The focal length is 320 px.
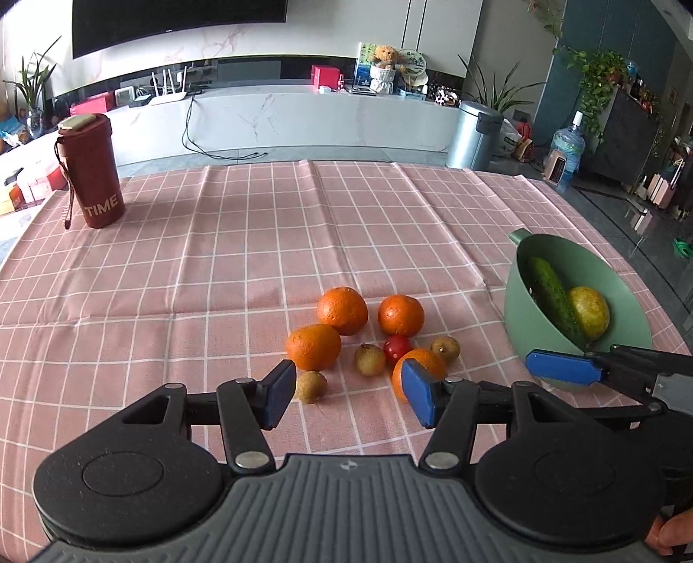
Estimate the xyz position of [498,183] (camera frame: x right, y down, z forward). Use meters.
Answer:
(0.327, -0.230, 0.624)

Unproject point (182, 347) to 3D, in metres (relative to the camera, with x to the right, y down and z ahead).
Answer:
(-0.151, 0.054, 0.265)

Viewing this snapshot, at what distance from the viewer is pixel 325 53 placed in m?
1.48

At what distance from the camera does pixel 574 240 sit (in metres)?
0.51

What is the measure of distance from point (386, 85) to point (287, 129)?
635mm

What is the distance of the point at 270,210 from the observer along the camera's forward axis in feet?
1.42

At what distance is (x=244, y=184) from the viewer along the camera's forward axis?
47.8 centimetres

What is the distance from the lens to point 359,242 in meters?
0.40

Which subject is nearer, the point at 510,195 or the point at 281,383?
the point at 281,383

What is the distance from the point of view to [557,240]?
335mm

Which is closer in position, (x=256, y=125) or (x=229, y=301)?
(x=229, y=301)

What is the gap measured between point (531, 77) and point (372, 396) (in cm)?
265.3

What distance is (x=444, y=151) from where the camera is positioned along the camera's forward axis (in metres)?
1.87

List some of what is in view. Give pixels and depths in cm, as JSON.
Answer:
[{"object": "steel bin", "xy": [474, 134], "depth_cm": 146.4}, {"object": "white marble bench", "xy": [303, 113], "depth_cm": 150.3}, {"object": "dark red tumbler marked TIME", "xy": [92, 171], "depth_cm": 31.4}, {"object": "green colander", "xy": [520, 303], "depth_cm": 26.7}, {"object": "yellow-green fruit", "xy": [588, 313], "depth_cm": 29.3}, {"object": "cucumber", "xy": [552, 292], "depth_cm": 30.5}]

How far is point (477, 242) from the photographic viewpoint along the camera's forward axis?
0.44 m

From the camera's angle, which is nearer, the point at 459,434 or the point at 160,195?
the point at 459,434

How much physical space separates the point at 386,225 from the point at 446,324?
0.17 metres

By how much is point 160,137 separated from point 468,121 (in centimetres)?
161.5
